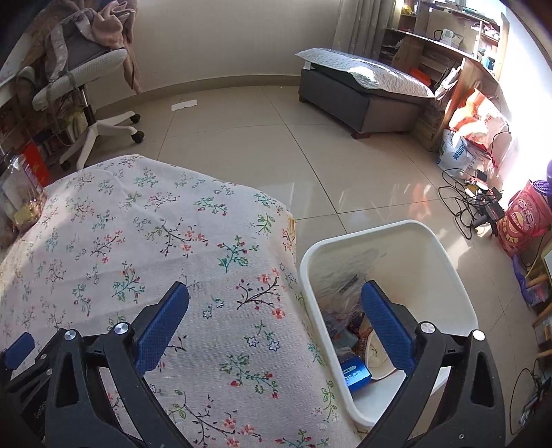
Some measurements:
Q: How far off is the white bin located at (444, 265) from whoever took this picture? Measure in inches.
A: 9.0in
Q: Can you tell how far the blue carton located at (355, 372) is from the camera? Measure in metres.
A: 0.212m
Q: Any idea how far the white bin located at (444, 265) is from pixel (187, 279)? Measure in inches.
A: 12.9in
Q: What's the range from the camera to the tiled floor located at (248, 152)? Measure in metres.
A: 0.784m
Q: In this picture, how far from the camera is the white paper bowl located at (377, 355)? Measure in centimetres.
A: 31.0cm
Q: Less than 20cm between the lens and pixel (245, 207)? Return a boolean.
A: False
